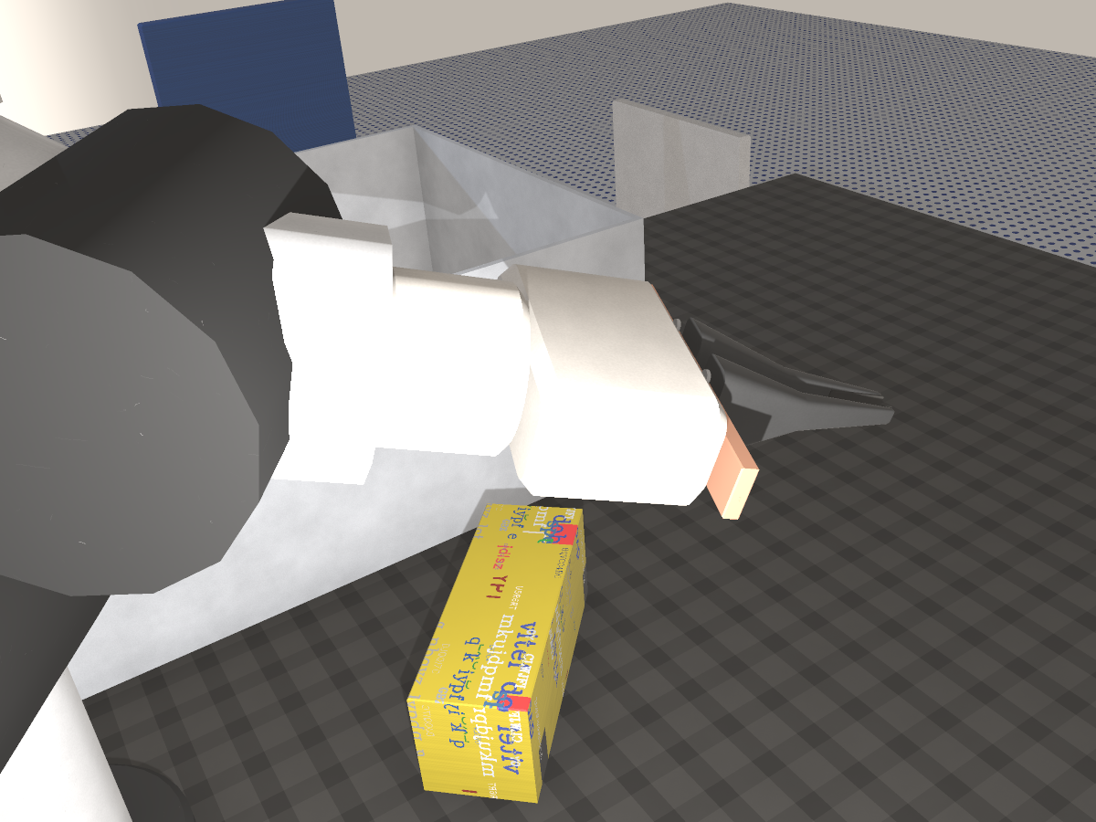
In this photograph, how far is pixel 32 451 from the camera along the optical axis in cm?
26.3

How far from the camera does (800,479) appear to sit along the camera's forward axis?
867 millimetres

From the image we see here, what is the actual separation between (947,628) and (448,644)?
0.346 meters

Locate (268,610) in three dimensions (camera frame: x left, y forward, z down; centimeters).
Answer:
(20.7, 76.0, 14.8)

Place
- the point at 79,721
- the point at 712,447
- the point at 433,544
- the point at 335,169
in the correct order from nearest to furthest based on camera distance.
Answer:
1. the point at 712,447
2. the point at 79,721
3. the point at 433,544
4. the point at 335,169

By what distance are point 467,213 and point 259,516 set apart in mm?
452

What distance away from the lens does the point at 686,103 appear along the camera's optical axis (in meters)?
4.378

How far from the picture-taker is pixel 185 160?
295mm

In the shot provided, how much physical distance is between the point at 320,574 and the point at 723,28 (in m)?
5.551

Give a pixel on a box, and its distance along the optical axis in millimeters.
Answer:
(501, 655), 603 millimeters

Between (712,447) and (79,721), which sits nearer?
(712,447)

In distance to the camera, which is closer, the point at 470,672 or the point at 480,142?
the point at 470,672

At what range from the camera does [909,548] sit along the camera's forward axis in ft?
2.560

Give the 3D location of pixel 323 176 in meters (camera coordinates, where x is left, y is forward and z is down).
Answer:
(0.233, 1.066, -0.244)

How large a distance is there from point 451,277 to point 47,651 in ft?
0.897

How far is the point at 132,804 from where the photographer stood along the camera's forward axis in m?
0.581

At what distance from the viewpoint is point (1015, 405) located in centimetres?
94.5

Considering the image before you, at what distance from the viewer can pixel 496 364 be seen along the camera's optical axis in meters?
0.312
